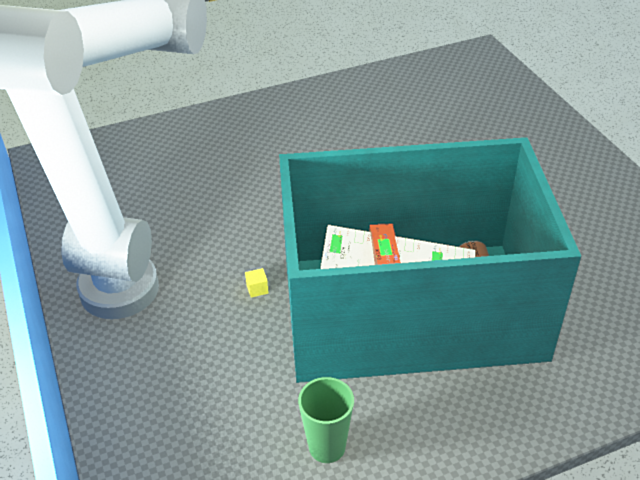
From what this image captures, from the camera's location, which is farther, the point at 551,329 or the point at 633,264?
the point at 633,264

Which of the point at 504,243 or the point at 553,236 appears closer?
the point at 553,236

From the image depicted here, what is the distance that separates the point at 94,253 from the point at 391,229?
45.5 centimetres

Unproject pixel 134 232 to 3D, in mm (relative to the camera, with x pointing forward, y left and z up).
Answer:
(1230, 278, 11)

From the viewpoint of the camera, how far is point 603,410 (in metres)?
1.155

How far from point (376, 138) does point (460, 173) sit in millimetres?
379

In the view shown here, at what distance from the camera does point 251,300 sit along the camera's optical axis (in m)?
1.319

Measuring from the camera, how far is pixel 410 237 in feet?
4.468

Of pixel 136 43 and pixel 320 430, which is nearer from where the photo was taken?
pixel 320 430

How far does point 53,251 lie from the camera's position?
1410 mm

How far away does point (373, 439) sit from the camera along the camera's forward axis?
1.128 meters

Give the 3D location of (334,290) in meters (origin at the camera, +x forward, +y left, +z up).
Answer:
(1.071, -0.019, -0.066)

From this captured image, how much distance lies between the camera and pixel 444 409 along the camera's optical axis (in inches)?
45.71

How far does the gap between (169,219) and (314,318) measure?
18.34 inches

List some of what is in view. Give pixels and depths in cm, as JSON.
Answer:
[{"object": "block", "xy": [256, 283], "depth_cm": 130.5}]

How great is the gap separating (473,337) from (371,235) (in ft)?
0.770

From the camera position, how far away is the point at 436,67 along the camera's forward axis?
5.946 feet

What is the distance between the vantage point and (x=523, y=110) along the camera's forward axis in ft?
5.535
